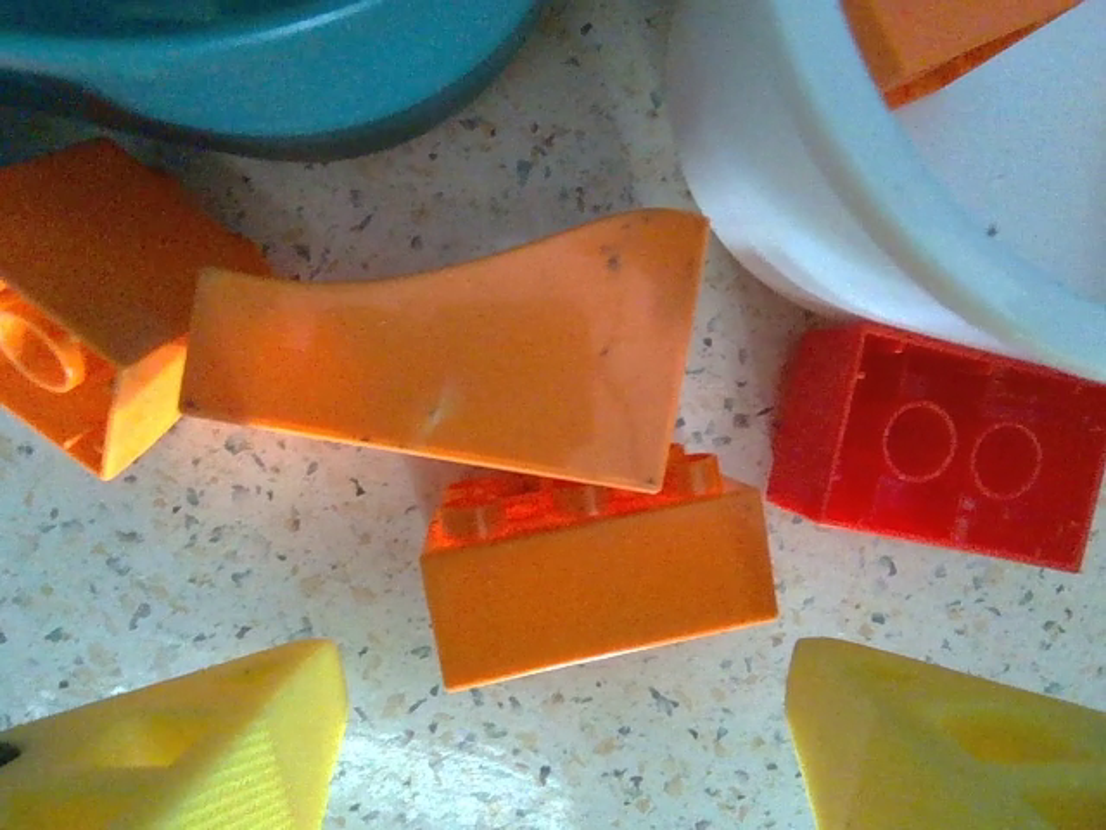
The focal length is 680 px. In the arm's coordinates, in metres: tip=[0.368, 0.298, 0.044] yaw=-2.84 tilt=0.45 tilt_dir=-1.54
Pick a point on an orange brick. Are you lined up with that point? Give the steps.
Orange brick: at (597, 580)
Going straight down, the gripper lands at: (565, 673)
Gap right in the picture ≈ 0.004 m
Gap up in the picture ≈ 0.013 m
Picture right, in the arm's axes = (cos(yaw), sin(yaw)) = (cos(-2.84), sin(-2.84)) = (-0.955, -0.297)
Picture up, in the arm's axes = (-sin(yaw), cos(yaw)) = (0.297, -0.955)
Move = gap right · picture right + gap up · picture up = 0.004 · (-0.955, -0.297) + 0.013 · (0.297, -0.955) = (0.000, -0.014) m
Target = tip + move = (0.368, 0.298) + (0.000, -0.014) = (0.368, 0.284) m
Distance to move = √(0.000² + (-0.014)²) = 0.014 m
Lined up (within 0.02 m)? 0.014 < 0.02, so yes
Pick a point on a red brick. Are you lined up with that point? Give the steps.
Red brick: at (942, 441)
Going straight down, the gripper lands at: (565, 673)
Gap right in the picture ≈ 0.062 m
Gap up in the picture ≈ 0.031 m
Picture right, in the arm's axes = (cos(yaw), sin(yaw)) = (cos(-2.84), sin(-2.84)) = (-0.955, -0.297)
Picture up, in the arm's axes = (-sin(yaw), cos(yaw)) = (0.297, -0.955)
Move = gap right · picture right + gap up · picture up = 0.062 · (-0.955, -0.297) + 0.031 · (0.297, -0.955) = (-0.050, -0.048) m
Target = tip + move = (0.368, 0.298) + (-0.050, -0.048) = (0.318, 0.250) m
Distance to move = √((-0.050)² + (-0.048)²) = 0.069 m
Lined up (within 0.02 m)? 0.069 ≥ 0.02, so no
